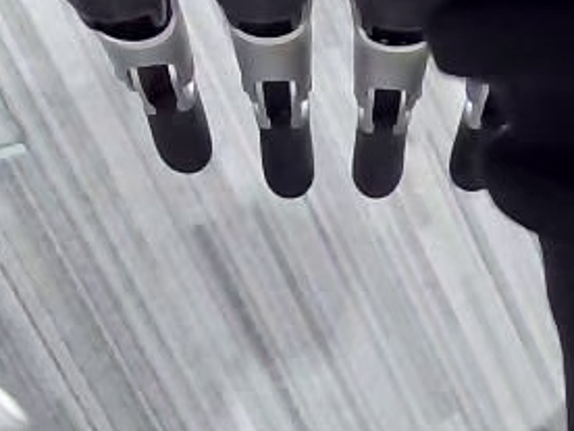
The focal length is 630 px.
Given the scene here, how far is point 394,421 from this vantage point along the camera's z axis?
0.743 meters

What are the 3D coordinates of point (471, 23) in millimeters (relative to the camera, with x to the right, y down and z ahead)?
(17, -18, 59)

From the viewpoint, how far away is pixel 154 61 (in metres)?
0.147

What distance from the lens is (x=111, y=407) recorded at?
0.629 m

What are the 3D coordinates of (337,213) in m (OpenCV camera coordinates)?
(0.063, -0.002, 0.768)

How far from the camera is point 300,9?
0.140 metres

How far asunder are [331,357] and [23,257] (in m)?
0.327

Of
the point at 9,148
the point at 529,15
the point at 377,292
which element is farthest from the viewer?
the point at 377,292

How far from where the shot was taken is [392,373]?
2.473 ft

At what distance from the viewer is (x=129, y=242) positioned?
2.196ft

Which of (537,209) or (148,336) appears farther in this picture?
(148,336)

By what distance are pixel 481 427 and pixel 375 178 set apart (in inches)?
27.97

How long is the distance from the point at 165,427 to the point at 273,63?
0.556m

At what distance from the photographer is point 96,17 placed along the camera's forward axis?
0.414ft

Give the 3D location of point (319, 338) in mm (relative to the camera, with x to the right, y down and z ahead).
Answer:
(37, 143, 725)

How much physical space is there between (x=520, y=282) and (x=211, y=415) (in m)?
0.480

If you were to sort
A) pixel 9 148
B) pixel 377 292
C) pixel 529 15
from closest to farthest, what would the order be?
pixel 529 15, pixel 9 148, pixel 377 292

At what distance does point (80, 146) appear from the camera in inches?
26.50

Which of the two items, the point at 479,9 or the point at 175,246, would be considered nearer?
the point at 479,9

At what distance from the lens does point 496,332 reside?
83.5cm

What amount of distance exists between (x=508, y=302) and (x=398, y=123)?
0.754 m

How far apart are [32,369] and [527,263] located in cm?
64.1

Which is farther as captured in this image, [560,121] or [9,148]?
[9,148]
